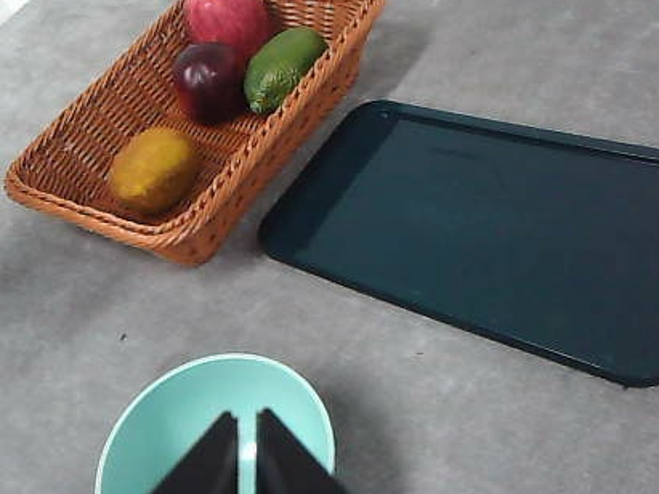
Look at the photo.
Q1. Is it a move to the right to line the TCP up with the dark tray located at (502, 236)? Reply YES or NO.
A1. YES

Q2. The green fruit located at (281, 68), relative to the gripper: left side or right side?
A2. right

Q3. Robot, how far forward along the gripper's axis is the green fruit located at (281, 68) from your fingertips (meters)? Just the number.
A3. 0.445

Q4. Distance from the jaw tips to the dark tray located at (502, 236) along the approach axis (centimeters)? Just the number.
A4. 31.3

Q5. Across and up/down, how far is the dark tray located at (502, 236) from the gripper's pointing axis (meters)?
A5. right 0.158 and down 0.074

